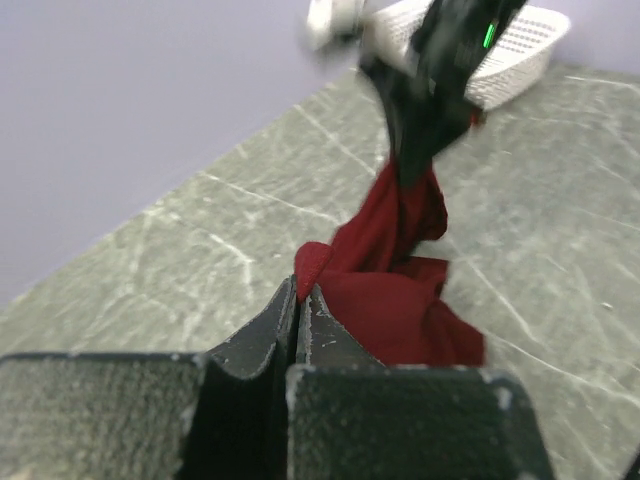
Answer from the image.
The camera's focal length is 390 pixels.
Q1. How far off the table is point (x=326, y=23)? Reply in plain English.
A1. Relative to the table, the height of point (x=326, y=23) is 303 millimetres.

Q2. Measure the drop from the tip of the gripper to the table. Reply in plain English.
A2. The fingertips are 275 millimetres off the table.

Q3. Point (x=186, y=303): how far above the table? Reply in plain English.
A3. Point (x=186, y=303) is 0 millimetres above the table.

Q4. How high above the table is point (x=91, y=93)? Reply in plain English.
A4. Measured up from the table, point (x=91, y=93) is at 199 millimetres.

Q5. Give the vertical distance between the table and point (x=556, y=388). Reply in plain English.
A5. Relative to the table, the height of point (x=556, y=388) is 0 millimetres.

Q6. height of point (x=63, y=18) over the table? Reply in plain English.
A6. Point (x=63, y=18) is 290 millimetres above the table.

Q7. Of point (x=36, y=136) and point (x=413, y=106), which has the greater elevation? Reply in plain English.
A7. The one that's higher is point (x=413, y=106).

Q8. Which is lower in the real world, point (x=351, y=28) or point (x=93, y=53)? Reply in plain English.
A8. The one that's lower is point (x=93, y=53).

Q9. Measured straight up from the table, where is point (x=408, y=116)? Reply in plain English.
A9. Relative to the table, the height of point (x=408, y=116) is 218 millimetres.

